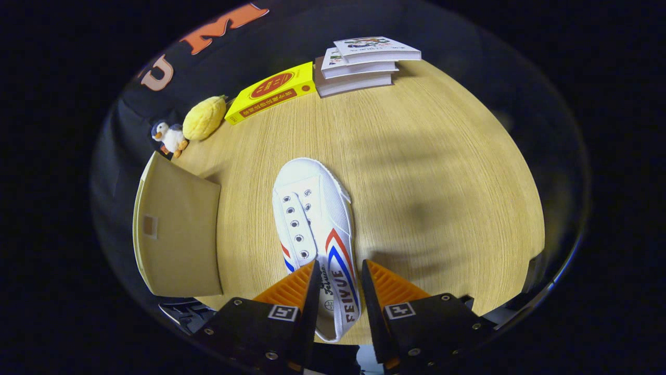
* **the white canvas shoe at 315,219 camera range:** 17 centimeters
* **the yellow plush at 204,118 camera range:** 34 centimeters
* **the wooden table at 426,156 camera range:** 21 centimeters
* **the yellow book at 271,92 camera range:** 32 centimeters
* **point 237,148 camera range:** 33 centimeters
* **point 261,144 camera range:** 30 centimeters
